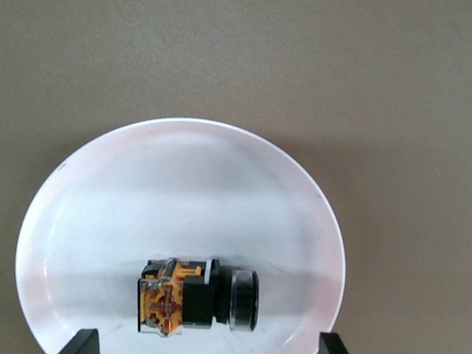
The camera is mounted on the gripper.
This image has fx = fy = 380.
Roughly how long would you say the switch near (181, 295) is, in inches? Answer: 2.6
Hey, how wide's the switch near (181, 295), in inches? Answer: 1.5
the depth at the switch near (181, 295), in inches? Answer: 8.0
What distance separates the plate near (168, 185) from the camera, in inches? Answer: 8.4
